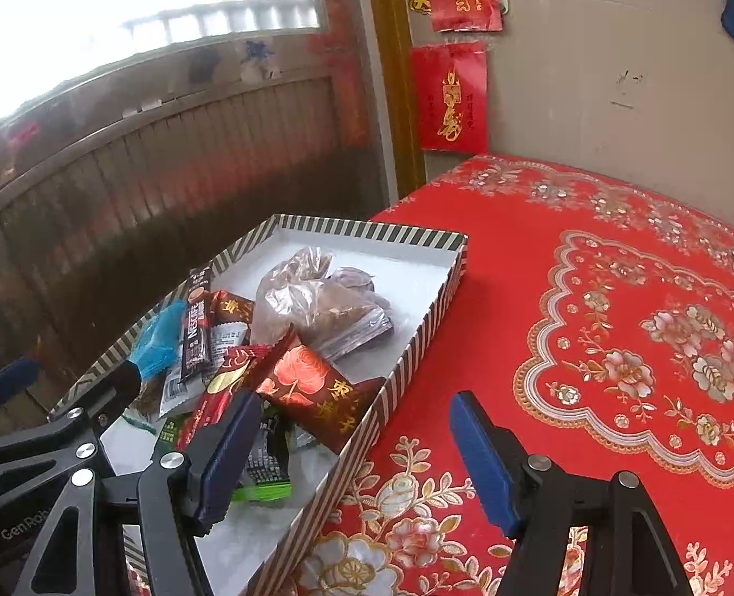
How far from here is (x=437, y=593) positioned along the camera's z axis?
10.7cm

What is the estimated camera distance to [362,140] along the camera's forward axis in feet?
2.178

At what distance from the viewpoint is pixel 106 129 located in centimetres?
27.5

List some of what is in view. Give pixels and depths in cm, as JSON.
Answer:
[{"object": "dark Nescafe stick", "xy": [196, 335], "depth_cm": 20.7}, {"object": "red rose-printed packet", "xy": [315, 394], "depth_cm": 16.1}, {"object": "red floral cloth", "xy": [629, 313], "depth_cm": 22.7}]

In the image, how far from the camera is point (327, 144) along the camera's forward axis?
593 millimetres

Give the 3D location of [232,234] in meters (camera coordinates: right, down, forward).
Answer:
(-0.212, -0.102, 0.493)

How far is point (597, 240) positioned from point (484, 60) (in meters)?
0.466

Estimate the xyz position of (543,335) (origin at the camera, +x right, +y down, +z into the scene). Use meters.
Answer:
(0.133, 0.027, 0.225)

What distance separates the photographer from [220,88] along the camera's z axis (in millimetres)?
381

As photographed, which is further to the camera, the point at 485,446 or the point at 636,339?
the point at 636,339

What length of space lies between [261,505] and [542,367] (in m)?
0.198

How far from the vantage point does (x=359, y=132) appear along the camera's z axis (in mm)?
649

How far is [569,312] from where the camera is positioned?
0.789ft

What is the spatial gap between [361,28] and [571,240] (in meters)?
0.587

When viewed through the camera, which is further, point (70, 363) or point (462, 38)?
point (462, 38)

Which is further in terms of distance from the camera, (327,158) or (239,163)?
(327,158)

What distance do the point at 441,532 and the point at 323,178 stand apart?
60.4 cm

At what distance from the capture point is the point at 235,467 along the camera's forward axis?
0.080 meters
